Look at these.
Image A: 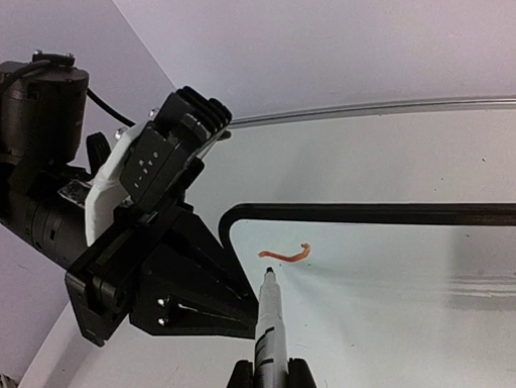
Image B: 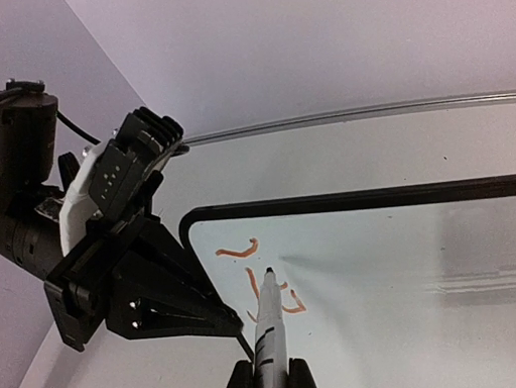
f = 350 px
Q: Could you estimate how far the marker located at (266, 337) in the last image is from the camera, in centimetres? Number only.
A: 10.0
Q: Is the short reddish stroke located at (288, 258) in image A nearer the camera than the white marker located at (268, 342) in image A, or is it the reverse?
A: white marker
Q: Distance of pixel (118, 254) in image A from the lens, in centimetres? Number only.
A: 15.5
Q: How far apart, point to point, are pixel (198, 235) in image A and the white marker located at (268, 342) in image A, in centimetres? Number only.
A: 9.8
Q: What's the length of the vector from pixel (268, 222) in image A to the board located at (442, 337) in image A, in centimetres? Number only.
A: 9.0
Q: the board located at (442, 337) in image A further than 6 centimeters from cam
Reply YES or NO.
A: YES.
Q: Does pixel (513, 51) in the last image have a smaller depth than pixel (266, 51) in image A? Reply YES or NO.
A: YES.
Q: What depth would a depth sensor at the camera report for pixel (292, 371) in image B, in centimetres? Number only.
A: 8.3
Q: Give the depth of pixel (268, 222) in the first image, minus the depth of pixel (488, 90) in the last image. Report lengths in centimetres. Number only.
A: -29.4
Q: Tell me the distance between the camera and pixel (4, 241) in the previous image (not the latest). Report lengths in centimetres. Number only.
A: 53.1
